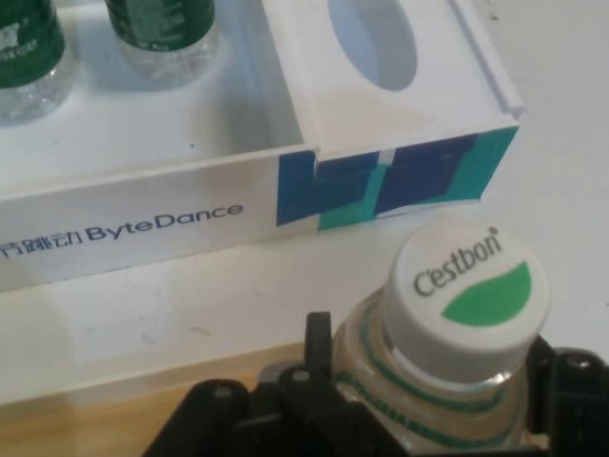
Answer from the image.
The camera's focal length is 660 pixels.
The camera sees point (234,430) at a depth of 12.5 centimetres.
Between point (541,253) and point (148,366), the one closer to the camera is point (148,366).
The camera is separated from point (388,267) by 35.9 centimetres.
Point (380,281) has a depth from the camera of 35.5 centimetres.
